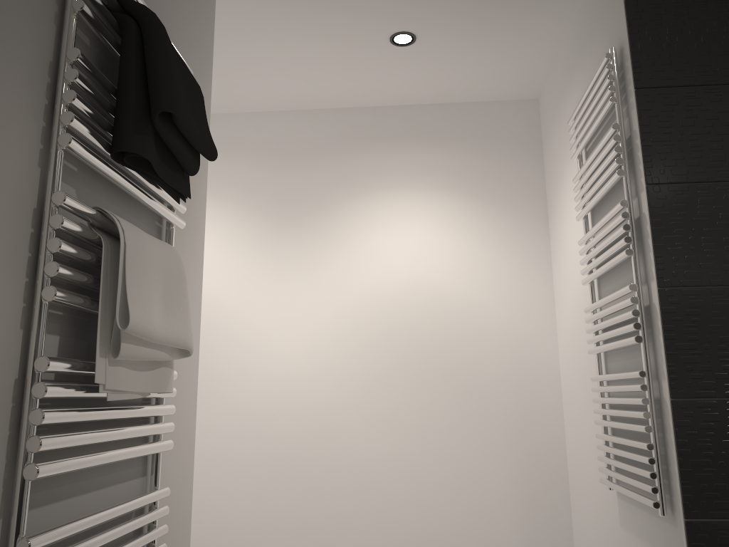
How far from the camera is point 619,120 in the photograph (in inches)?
70.9

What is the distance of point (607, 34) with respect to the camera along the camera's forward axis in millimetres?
1972

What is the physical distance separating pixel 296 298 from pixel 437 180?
862 millimetres

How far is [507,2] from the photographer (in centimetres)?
229

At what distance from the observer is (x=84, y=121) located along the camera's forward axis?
3.45ft

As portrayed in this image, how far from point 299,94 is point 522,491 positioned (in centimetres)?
202

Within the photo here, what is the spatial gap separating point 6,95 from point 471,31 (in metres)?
1.97

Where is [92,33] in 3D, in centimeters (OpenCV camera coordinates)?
(-47, -38, 108)

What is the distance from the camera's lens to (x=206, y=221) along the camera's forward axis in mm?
3036

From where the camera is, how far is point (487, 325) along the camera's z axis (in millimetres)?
2820

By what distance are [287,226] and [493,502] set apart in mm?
1522

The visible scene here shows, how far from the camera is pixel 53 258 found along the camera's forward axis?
90 cm

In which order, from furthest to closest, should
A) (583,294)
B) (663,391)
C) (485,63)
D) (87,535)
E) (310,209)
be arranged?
(310,209)
(485,63)
(583,294)
(663,391)
(87,535)

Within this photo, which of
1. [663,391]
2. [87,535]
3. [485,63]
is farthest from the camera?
[485,63]

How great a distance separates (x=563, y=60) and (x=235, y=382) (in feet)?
6.45

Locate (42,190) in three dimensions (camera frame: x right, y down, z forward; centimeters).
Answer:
(-47, -9, 93)

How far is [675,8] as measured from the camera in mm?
1796

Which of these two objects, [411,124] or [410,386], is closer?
[410,386]

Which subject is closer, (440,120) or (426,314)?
(426,314)

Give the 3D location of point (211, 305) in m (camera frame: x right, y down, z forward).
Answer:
(-0.71, 0.24, 2.94)

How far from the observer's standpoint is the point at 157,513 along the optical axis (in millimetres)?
1196

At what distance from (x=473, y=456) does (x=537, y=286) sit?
795 mm
